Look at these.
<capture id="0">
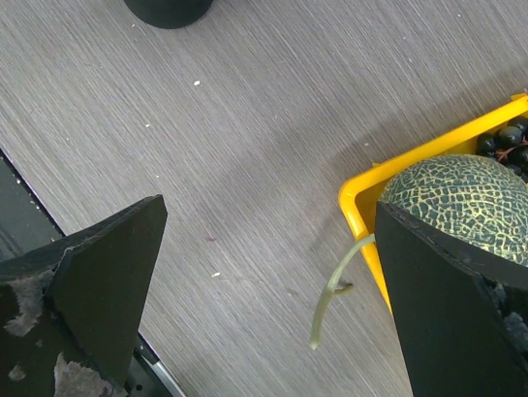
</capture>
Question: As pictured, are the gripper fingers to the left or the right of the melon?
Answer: Left

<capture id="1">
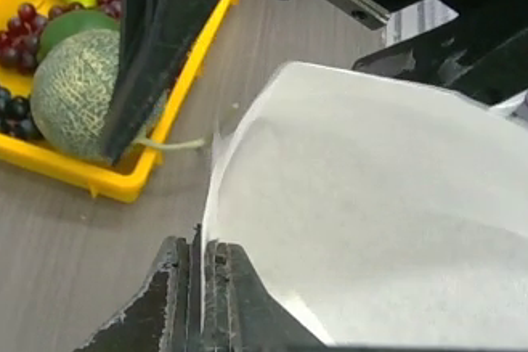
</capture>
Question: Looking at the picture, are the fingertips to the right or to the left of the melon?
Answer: Right

